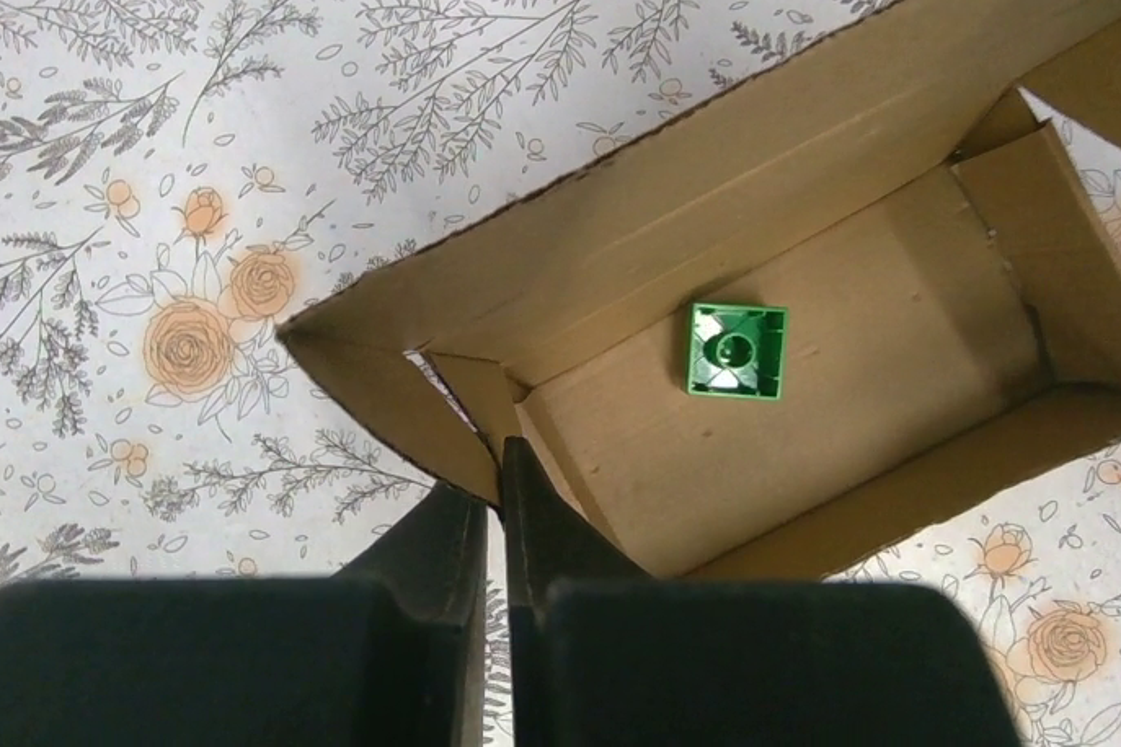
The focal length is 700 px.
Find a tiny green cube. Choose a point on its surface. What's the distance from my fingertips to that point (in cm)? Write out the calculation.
Where the fingertips would meet: at (502, 451), depth ≈ 14.9 cm
Tiny green cube: at (736, 331), depth ≈ 24.4 cm
Ahead = object depth - fingertip depth = 24.4 - 14.9 = 9.5 cm
Right of the fingertips ≈ 8.0 cm
Down from the fingertips ≈ -3.0 cm
Distance = √(ahead² + right² + down²) = √(9.5² + 8.0² + (-3.0)²) = 12.8 cm
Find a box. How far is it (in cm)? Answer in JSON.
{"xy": [953, 234], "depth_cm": 25.3}
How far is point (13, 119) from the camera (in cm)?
29.5
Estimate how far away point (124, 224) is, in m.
0.29
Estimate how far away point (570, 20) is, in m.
0.27
